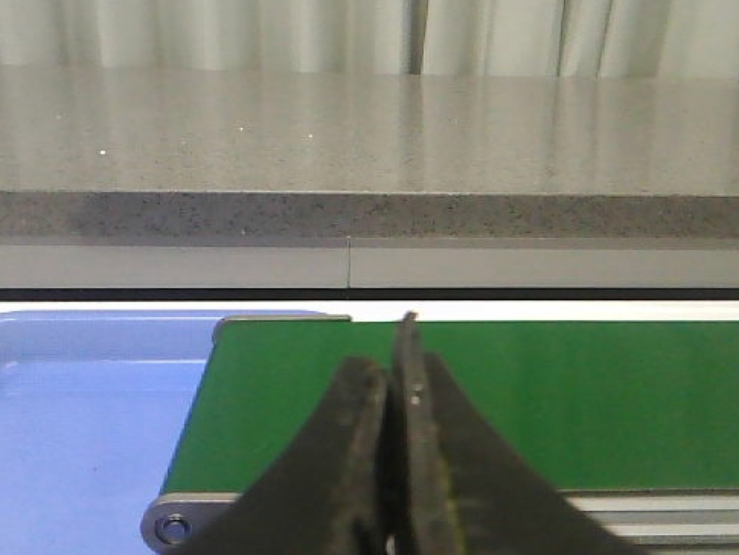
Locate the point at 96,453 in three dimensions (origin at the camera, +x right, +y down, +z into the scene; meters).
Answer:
(-0.153, 0.098, 0.433)

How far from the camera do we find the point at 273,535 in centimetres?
7.1

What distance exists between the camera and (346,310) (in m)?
0.610

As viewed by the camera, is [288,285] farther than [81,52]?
No

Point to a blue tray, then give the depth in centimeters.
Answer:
(23, 465), 42.3 centimeters

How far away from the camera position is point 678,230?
599 millimetres

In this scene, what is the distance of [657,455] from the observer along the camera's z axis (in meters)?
0.330

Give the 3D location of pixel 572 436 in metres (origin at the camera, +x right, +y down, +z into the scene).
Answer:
(0.092, 0.072, 0.342)

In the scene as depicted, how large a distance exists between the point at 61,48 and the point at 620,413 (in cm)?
109.8

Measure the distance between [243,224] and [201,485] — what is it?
31.1 centimetres

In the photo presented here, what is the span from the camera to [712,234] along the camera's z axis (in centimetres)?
60.1

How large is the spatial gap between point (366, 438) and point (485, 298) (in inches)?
21.52

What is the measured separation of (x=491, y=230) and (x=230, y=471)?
1.123 feet

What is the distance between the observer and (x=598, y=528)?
0.235ft

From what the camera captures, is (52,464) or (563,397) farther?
(52,464)

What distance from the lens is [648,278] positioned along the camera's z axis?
2.061 feet

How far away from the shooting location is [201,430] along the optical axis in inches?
13.66

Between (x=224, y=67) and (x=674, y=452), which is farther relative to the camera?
(x=224, y=67)
